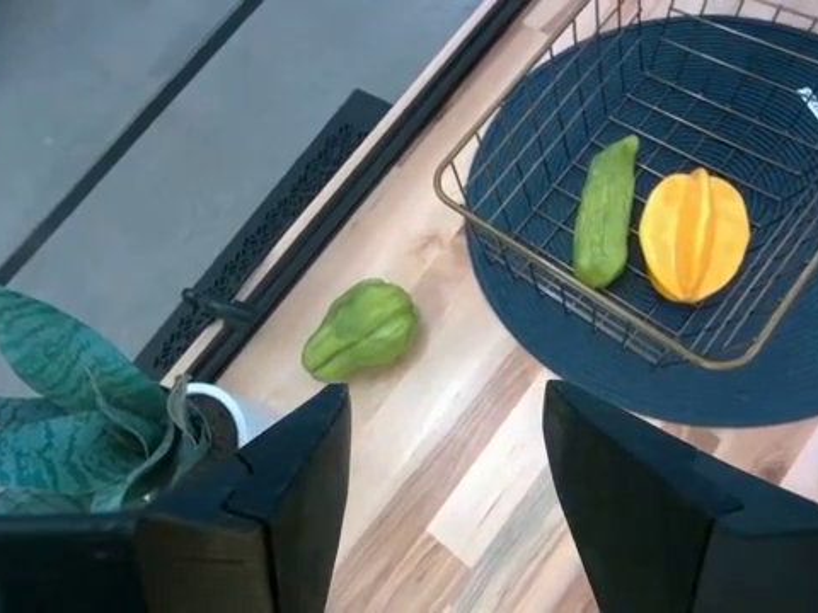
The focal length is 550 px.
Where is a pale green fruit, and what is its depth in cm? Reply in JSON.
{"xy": [358, 329], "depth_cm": 43.1}
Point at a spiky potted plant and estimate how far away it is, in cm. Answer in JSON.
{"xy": [67, 383], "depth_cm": 32.7}
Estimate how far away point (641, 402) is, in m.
0.415
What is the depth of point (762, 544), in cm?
5.0
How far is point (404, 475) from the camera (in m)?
0.438
